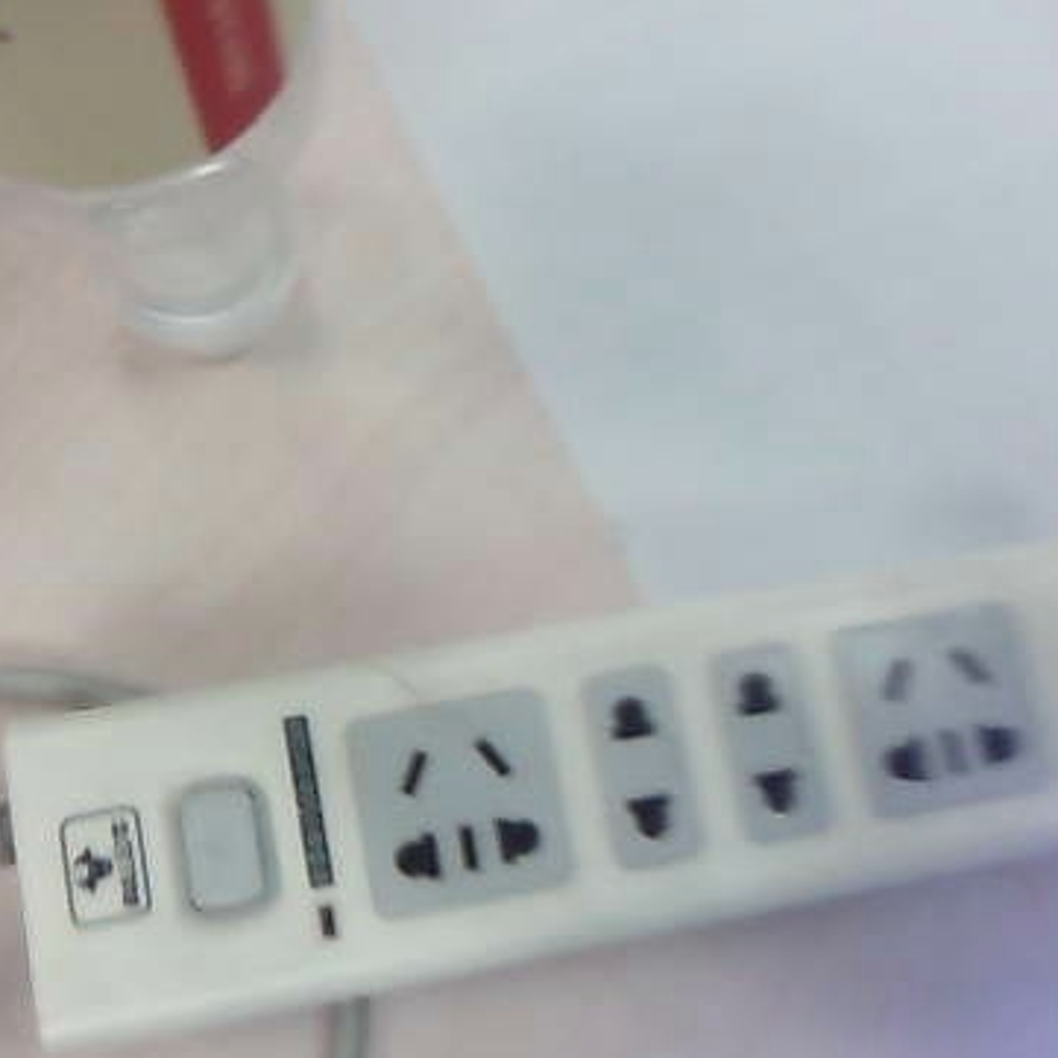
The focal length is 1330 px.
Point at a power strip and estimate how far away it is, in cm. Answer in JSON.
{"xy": [432, 813], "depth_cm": 22.5}
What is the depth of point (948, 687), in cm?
23.8
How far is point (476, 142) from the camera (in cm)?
28.8
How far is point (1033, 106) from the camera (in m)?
0.298
